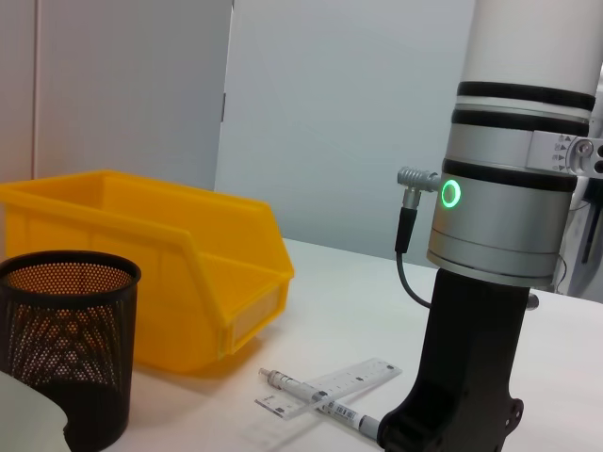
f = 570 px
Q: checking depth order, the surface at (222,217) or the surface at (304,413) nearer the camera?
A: The surface at (304,413)
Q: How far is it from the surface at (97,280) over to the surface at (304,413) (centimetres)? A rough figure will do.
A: Around 18 cm
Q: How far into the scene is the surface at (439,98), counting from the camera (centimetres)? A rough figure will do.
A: Around 87 cm
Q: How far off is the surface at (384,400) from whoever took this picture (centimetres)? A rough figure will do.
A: Around 46 cm
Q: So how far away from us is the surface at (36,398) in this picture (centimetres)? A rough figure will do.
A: Around 31 cm
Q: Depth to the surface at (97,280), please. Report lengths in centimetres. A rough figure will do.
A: Around 39 cm
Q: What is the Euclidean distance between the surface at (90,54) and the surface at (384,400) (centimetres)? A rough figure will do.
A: Around 43 cm
